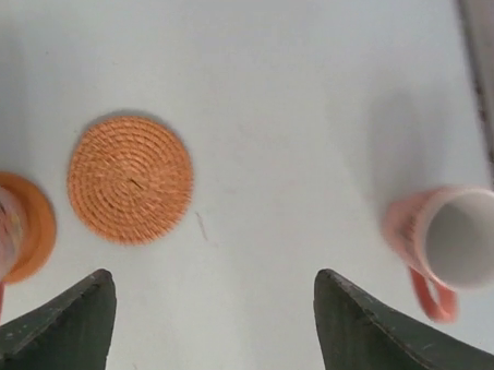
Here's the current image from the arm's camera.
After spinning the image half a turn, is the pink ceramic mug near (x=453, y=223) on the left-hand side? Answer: yes
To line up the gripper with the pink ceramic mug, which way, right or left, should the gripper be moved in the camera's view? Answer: right
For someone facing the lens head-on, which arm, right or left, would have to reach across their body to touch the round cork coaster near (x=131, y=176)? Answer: left
